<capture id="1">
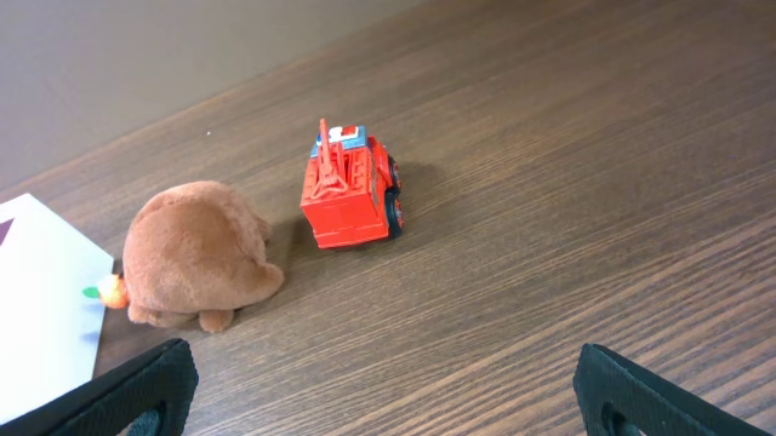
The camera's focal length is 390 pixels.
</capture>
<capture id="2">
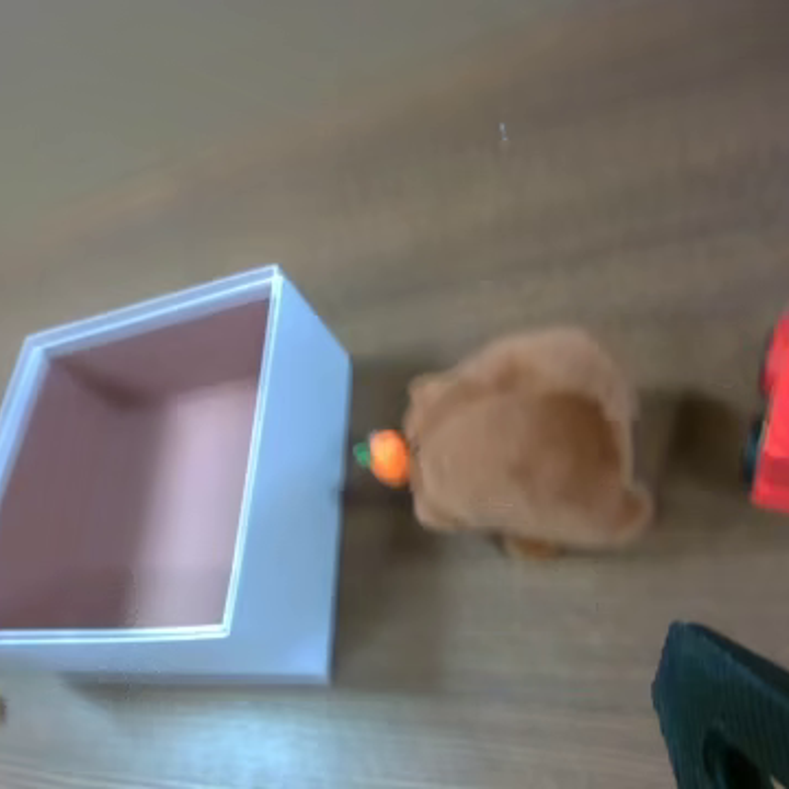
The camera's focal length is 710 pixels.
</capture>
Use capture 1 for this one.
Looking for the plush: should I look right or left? left
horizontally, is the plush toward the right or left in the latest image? right
